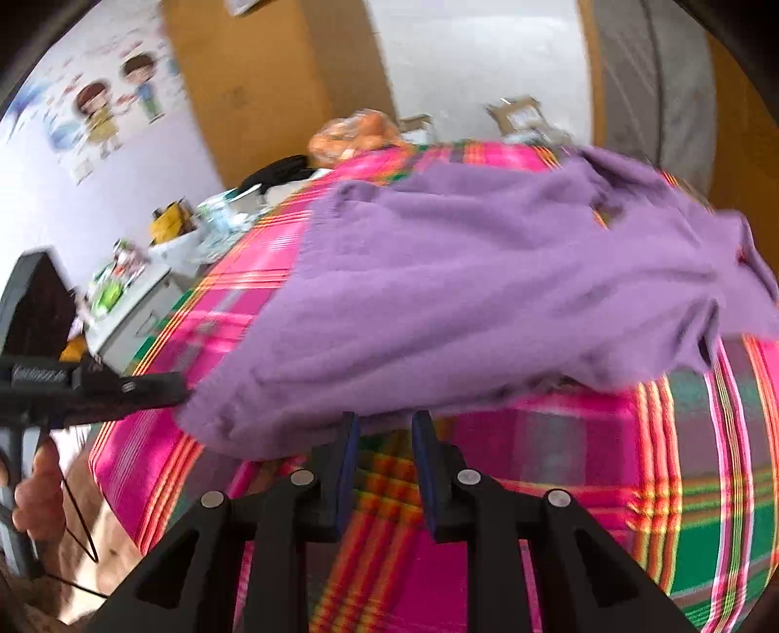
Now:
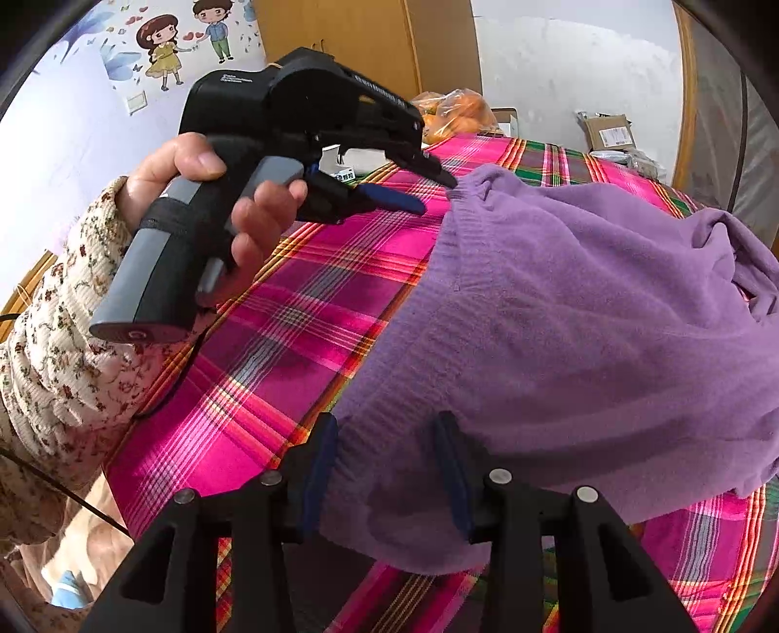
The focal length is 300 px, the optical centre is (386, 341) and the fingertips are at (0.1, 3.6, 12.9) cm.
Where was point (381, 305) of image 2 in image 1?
[255, 307]
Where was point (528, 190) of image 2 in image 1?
[381, 191]
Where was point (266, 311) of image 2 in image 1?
[189, 329]
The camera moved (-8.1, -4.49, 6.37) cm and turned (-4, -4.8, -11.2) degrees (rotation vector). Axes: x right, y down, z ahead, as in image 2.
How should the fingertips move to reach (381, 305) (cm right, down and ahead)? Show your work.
In image 1: (255, 307)
Lens distortion: too large to triangulate
Estimated depth ≈ 18.7 cm
Right of the camera = (x − centre x) × depth / focal length = (381 − 386) × 18.7 / 300 = -0.3 cm
Down from the camera = (y − centre y) × depth / focal length = (305 − 341) × 18.7 / 300 = -2.2 cm
From the fingertips = (right, down, depth) − fingertips = (-0.3, -2.2, 18.7) − (0.1, 3.6, 12.9) = (-0.4, -5.8, 5.8) cm
If I closed now, would that point be between the fingertips? no
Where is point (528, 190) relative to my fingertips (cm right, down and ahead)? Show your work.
In image 1: (381, 191)
Lens distortion: too large to triangulate
Estimated depth ≈ 21.7 cm
Right of the camera ≈ 12.4 cm
Down from the camera ≈ -13.3 cm
From the fingertips = (right, down, depth) − fingertips = (12.4, -13.3, 21.7) − (0.1, 3.6, 12.9) = (12.3, -16.9, 8.8) cm
If I closed now, would that point be between the fingertips? no
